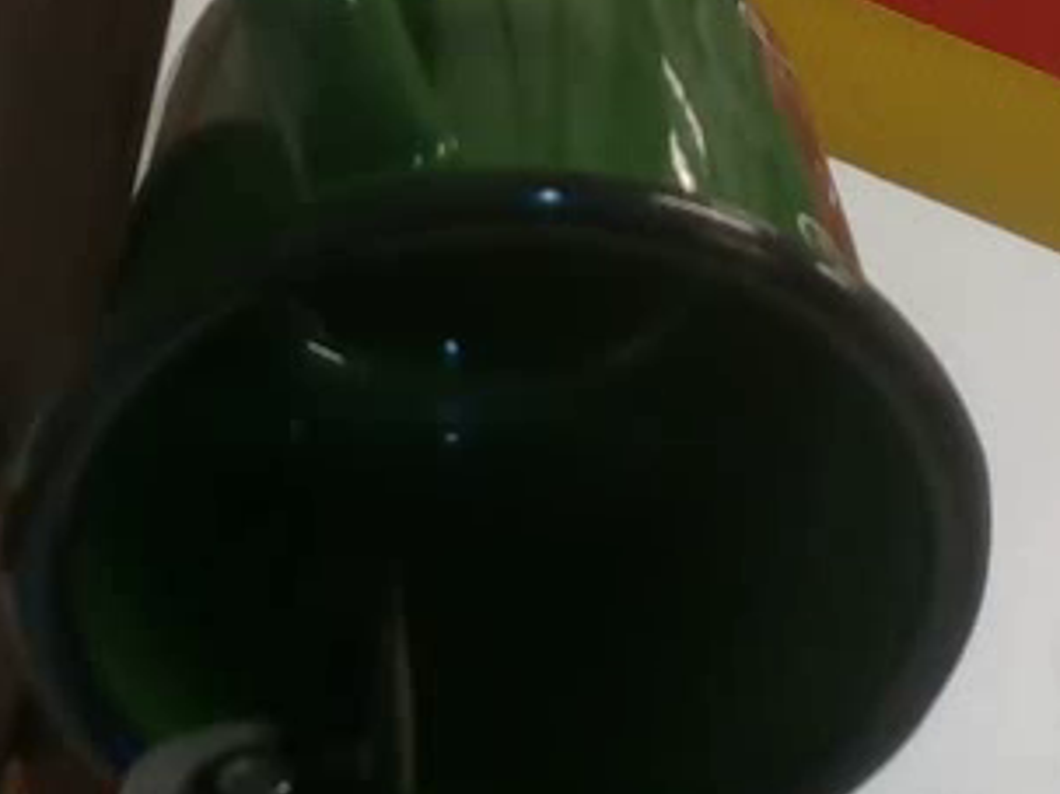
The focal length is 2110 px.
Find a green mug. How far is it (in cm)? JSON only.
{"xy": [505, 362], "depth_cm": 25.8}
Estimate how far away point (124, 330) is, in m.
0.180
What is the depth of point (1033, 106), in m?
0.915
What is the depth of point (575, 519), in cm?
24.7
